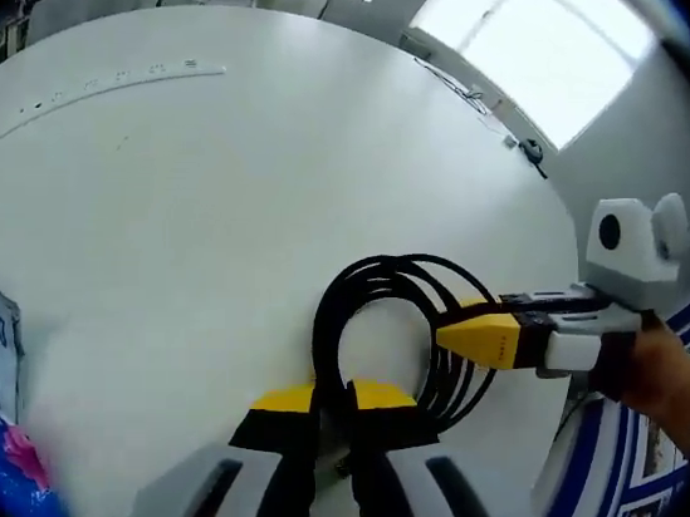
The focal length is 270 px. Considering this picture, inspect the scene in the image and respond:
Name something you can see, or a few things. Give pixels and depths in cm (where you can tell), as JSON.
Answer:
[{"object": "coiled black cable", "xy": [387, 331]}, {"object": "thin dark cord", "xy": [478, 101]}, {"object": "long white strip", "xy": [113, 87]}, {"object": "white bench", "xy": [239, 168], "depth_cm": 16.6}]

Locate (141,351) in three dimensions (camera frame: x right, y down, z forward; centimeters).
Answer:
(-9.3, 4.2, 8.9)

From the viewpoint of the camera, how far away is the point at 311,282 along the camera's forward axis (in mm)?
150

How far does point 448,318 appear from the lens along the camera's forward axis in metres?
0.147

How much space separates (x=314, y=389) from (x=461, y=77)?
8.079ft

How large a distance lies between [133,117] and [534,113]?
2310 millimetres

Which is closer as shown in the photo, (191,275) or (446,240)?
(191,275)

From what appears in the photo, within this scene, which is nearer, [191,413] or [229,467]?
[229,467]

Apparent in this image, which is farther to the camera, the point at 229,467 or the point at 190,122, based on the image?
the point at 190,122

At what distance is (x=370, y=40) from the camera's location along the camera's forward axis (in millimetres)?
750

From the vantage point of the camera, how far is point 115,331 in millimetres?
85

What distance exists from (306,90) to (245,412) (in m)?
0.320

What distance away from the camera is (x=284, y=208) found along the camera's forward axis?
0.548ft

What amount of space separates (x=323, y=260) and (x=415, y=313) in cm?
7.3

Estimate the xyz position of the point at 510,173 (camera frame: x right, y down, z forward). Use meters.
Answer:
(0.424, -0.218, 0.554)

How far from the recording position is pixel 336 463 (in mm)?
103

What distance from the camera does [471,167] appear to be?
0.392 m

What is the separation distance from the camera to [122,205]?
113 millimetres
